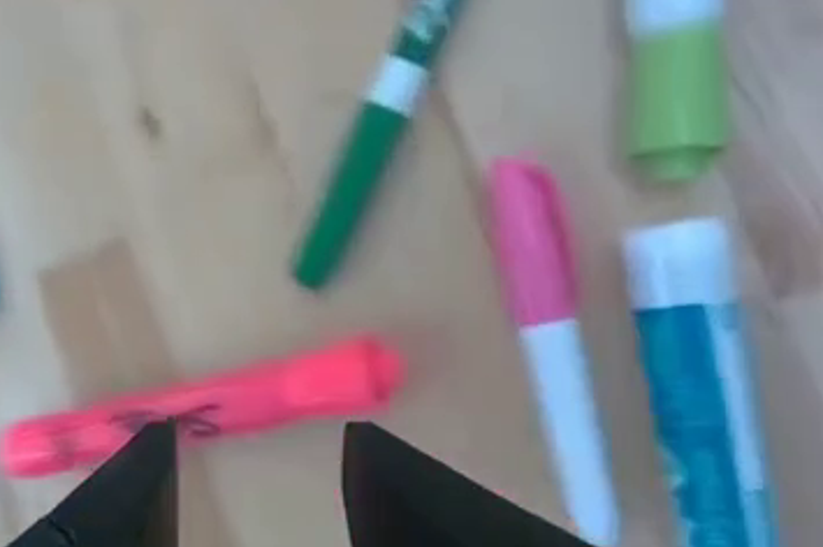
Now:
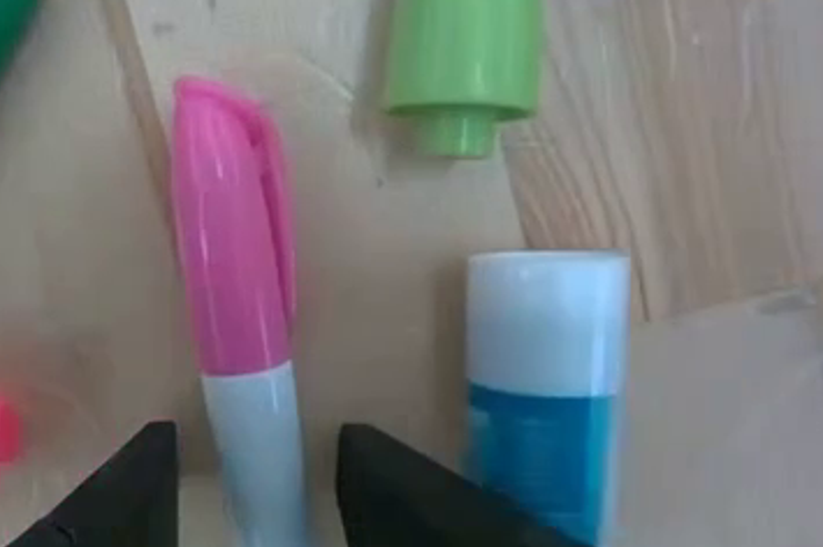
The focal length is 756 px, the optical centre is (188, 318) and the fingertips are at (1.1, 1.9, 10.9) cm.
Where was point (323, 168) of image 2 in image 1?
[593, 194]
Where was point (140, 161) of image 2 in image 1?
[471, 204]
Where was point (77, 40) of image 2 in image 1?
[429, 143]
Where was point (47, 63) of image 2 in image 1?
[412, 159]
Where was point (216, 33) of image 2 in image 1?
[515, 127]
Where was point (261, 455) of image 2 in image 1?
[556, 373]
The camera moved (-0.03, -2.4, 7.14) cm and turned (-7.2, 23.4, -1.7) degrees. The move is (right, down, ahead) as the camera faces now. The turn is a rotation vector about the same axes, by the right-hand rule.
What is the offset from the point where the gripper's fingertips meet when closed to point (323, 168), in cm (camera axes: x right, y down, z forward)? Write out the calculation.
Same point in image 1: (593, 194)
Lens distortion: too large to triangulate
Estimated depth ~ 9.3 cm
Right of the camera = (x - centre x) * depth / focal length = (323 - 188) * 9.3 / 756 = 1.7 cm
Down from the camera = (y - centre y) * depth / focal length = (168 - 318) * 9.3 / 756 = -1.8 cm
Offset = (right, down, depth) - fingertips = (1.7, -1.8, 9.3) - (1.1, 1.9, 10.9) = (0.6, -3.7, -1.6) cm
Between the fingers? no
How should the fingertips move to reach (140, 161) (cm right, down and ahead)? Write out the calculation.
Same point in image 1: (471, 204)
Lens distortion: small
Corrected for the turn = (471, 204) rotated by (7.2, -23.4, 1.7) degrees = (157, 118)
Disparity in y = 118 - 161 = -43 px
Pixels from centre = 118 - 318 = -200 px
Depth = (focal length * move down - pixels from centre * move ahead) / disparity = (756 * (-2.4) - (-200) * 7.14) / (-43) = (-1814.4 - (-1428)) / (-43) = -386.4 / (-43) = 9.0 cm
Right of the camera = (x - centre x) * depth / focal length = (140 - 188) * 9.0 / 756 = -0.6 cm
Down from the camera = (y - centre y) * depth / focal length = (161 - 318) * 9.0 / 756 = -1.9 cm
Offset = (right, down, depth) - fingertips = (-0.6, -1.9, 9.0) - (1.1, 1.9, 10.9) = (-1.7, -3.8, -1.9) cm
Between the fingers? no
